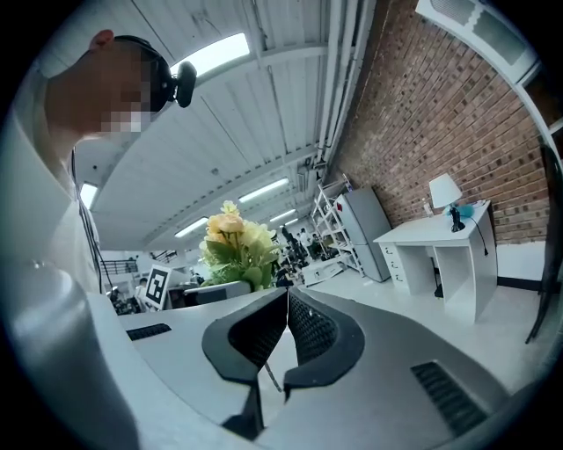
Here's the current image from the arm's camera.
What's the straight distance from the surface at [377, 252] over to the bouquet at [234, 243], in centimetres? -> 212.6 cm
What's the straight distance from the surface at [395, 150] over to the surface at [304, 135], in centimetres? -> 166.5 cm
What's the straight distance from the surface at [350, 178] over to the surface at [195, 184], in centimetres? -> 307.4 cm
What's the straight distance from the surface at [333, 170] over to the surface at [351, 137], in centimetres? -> 120.8 cm
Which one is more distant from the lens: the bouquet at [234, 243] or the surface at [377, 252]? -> the surface at [377, 252]
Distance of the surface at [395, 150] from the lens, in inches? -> 46.3 in
